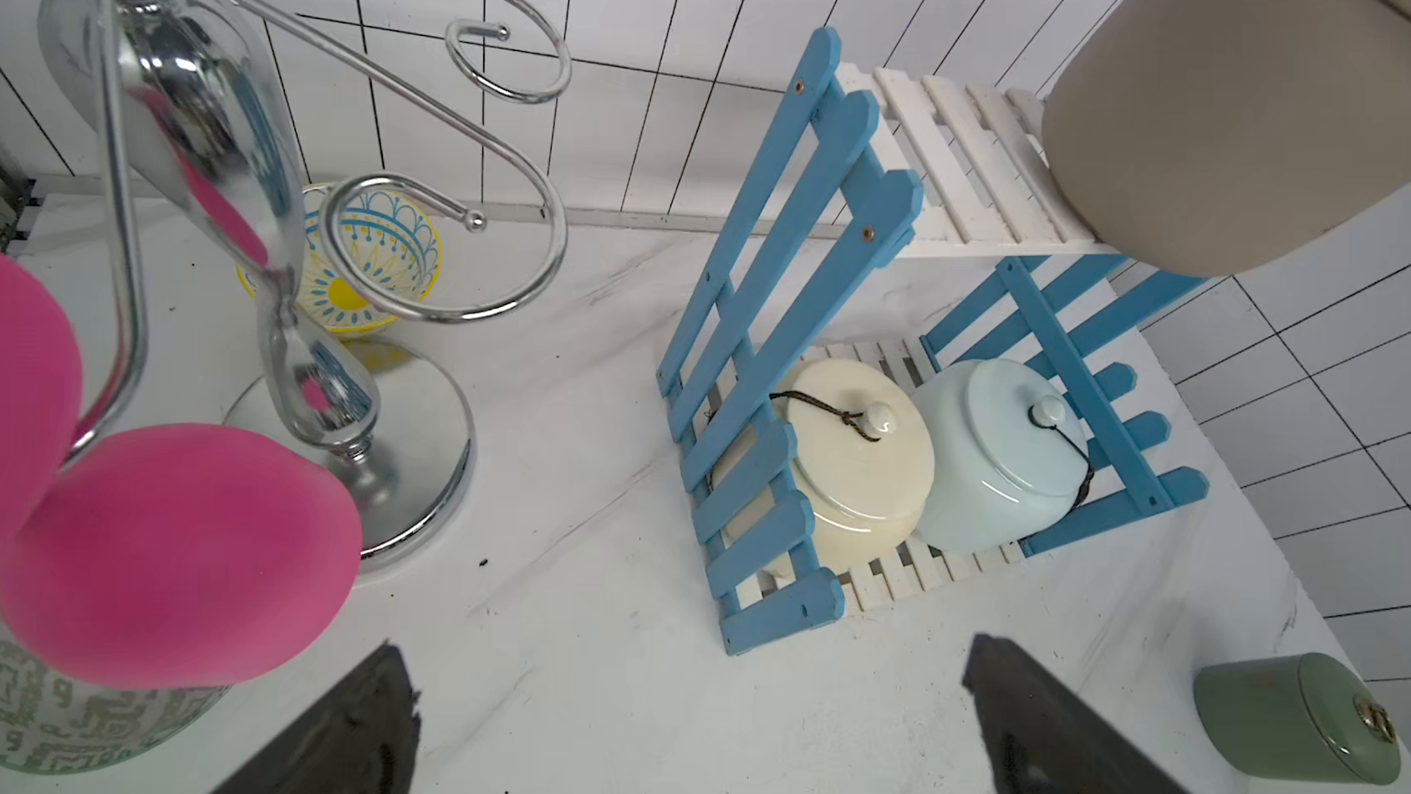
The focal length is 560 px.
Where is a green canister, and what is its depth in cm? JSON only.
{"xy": [1291, 717], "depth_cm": 41.9}
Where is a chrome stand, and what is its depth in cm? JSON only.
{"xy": [160, 62], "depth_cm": 14.4}
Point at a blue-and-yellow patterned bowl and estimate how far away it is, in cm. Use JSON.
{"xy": [388, 233], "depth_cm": 42.5}
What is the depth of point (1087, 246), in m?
0.255
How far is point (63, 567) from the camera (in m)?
0.140
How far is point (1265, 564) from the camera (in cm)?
60.0
